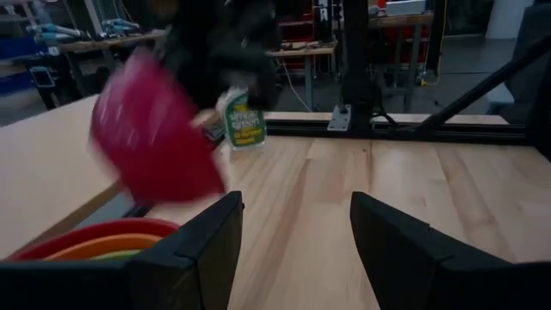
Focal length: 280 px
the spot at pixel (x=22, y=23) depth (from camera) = 365.2 cm
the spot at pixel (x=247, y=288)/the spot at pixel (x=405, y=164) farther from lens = the spot at pixel (x=405, y=164)
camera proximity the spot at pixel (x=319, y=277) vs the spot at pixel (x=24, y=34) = the spot at pixel (x=319, y=277)
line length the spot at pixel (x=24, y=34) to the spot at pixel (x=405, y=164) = 503.1 cm
